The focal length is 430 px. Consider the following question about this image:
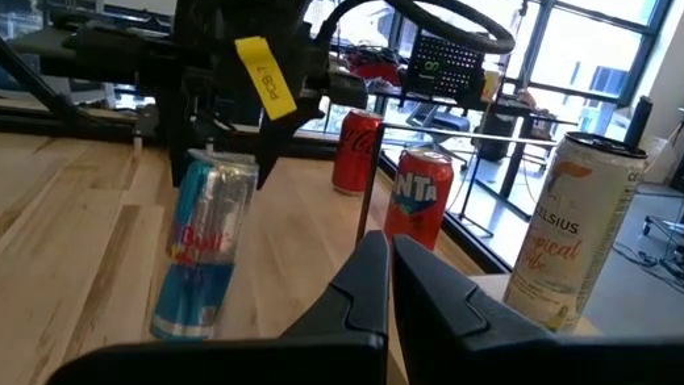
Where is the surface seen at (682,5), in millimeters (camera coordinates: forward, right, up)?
(4144, 3490, 1915)

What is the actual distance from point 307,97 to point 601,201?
0.211m

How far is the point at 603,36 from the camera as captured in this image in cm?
436.9

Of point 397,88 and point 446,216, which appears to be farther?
point 397,88

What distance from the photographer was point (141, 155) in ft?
2.133

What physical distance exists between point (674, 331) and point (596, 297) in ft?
1.192

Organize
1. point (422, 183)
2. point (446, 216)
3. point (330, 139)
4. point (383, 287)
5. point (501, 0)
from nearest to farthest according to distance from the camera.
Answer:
point (383, 287), point (422, 183), point (446, 216), point (330, 139), point (501, 0)

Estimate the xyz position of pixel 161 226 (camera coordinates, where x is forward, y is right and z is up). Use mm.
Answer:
(473, -196, -37)

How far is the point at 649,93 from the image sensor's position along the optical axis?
440.8 cm

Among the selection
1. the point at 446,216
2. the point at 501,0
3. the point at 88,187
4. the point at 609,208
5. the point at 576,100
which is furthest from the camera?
the point at 576,100

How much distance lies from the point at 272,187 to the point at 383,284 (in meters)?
0.570

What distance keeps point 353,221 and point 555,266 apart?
1.010ft

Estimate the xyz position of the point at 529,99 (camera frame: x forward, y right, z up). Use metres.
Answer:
(3.207, 1.447, 0.720)

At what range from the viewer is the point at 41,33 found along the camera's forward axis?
1.073 meters

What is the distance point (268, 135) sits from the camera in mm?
309

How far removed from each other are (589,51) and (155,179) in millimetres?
5049

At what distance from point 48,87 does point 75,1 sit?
104.94 inches

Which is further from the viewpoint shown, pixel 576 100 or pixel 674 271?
pixel 576 100

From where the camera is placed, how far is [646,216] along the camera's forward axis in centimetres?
369.2

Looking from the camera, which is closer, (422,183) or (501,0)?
(422,183)

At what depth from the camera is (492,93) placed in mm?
2738

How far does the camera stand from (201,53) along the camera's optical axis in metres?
0.268

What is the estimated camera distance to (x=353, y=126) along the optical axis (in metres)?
0.625
